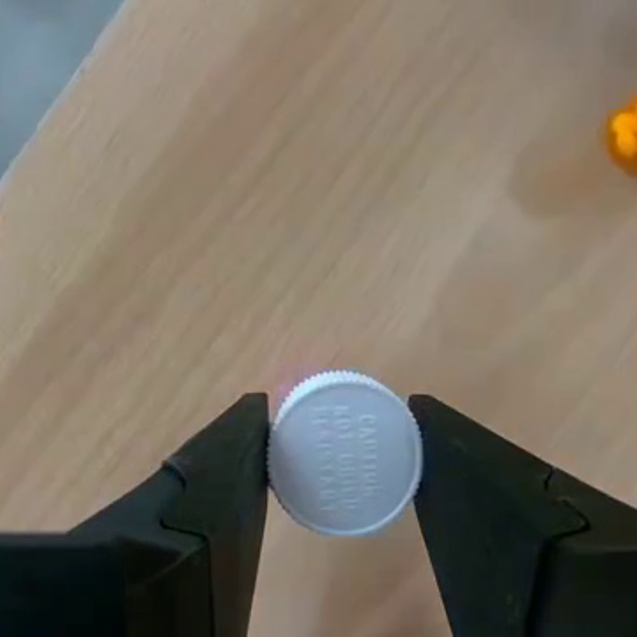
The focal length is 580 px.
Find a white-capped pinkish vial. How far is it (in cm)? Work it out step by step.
Pixel: (344, 450)
Opposite edges: (345, 370), (345, 535)
Size in pixels = 535 − 370 = 165 px
Actual size ≈ 2.7 cm
Depth = focal length × actual size ÷ size in pixels = 580 × 2.7 ÷ 165 = 9.5 cm
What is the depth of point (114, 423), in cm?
15.5
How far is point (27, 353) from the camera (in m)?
0.15
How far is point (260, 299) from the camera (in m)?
0.16
